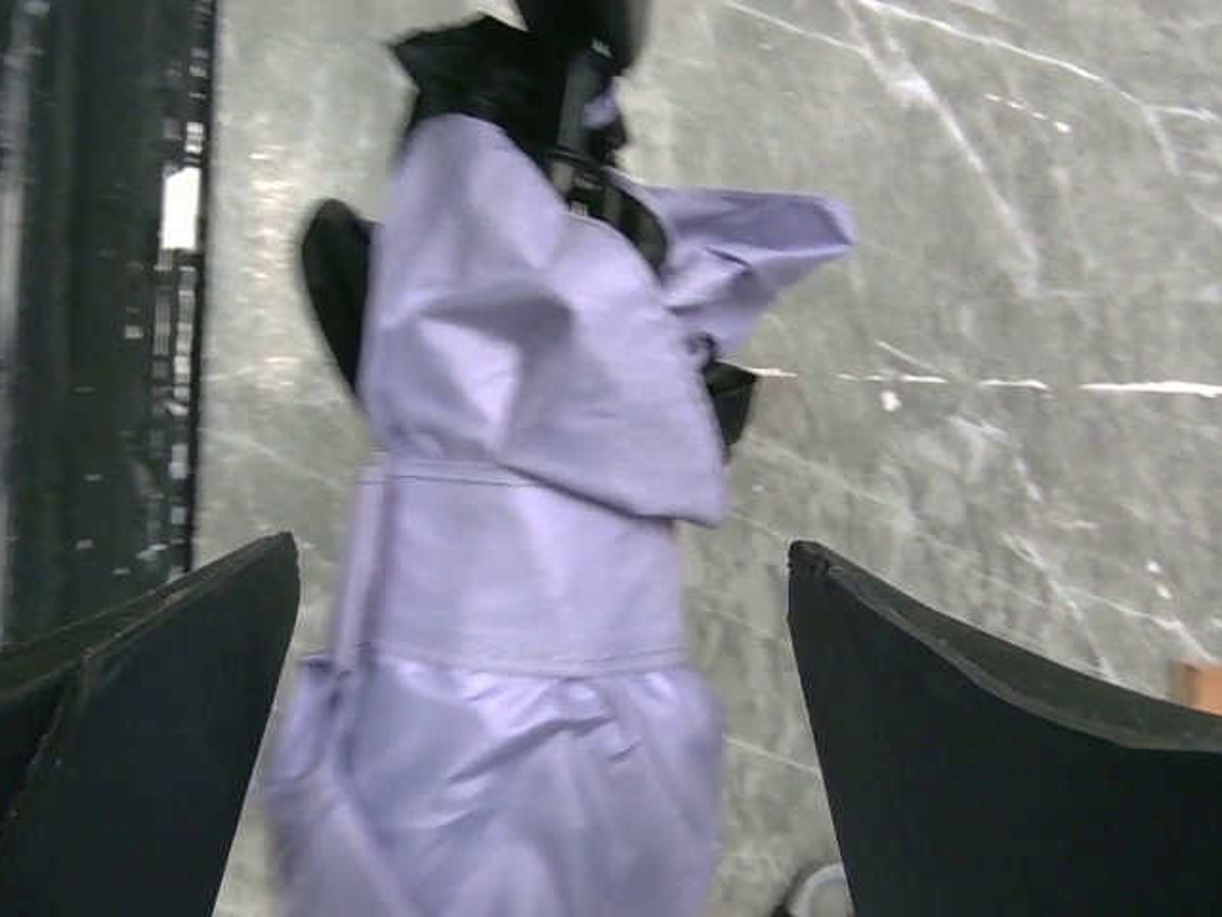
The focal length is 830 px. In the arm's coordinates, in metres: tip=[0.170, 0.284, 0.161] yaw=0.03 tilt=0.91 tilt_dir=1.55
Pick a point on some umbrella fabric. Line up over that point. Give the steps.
Umbrella fabric: at (495, 772)
Where the gripper would land: (536, 558)
Offset right in the picture: about -0.006 m
Offset up in the picture: about -0.026 m
Picture right, in the arm's axes = (cos(yaw), sin(yaw)) = (cos(0.03), sin(0.03)) = (1.000, 0.030)
Picture up, in the arm's axes = (-sin(yaw), cos(yaw)) = (-0.030, 1.000)
Move = offset right * picture right + offset up * picture up = -0.006 * (1.000, 0.030) + (-0.026) * (-0.030, 1.000) = (-0.005, -0.026) m
Goal = tip + move = (0.170, 0.284) + (-0.005, -0.026) = (0.165, 0.258) m
Distance to move = sqrt((-0.005)^2 + (-0.026)^2) = 0.026 m
Lined up already (within 0.02 m)? 0.026 >= 0.02, so no
